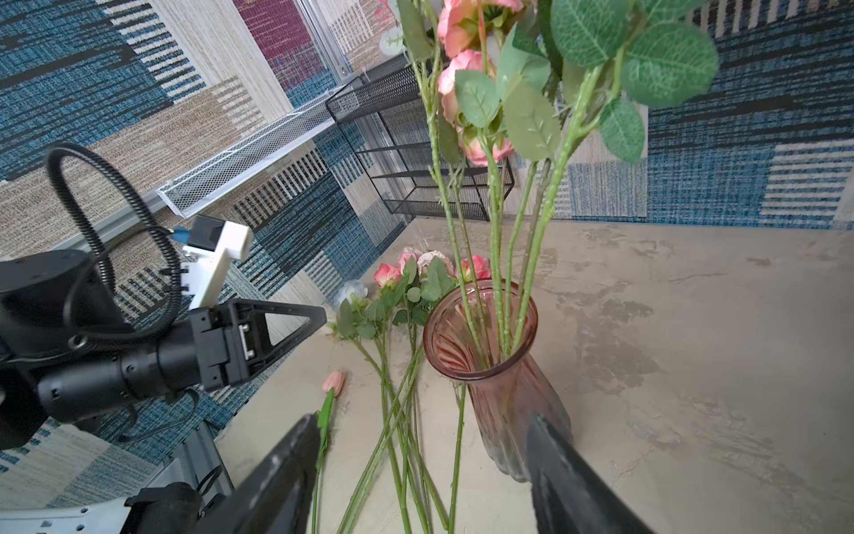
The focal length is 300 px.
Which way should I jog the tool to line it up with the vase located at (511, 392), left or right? Right.
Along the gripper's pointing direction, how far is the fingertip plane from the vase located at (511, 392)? 12.1 cm.
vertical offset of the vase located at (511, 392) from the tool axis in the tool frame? Down: 12.1 cm.
